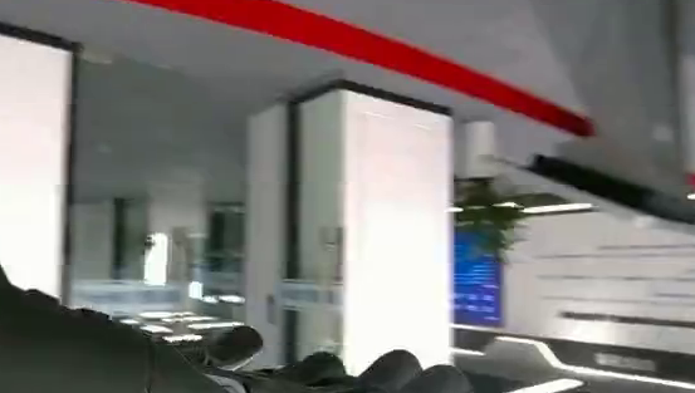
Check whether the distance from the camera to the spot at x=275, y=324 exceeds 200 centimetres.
yep

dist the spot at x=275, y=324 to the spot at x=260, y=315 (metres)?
Around 0.204 metres, point to point.

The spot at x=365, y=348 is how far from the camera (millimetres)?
3040 millimetres from the camera.

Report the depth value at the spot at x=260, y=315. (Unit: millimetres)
Looks like 3719 millimetres.

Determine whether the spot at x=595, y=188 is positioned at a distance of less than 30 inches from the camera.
nope

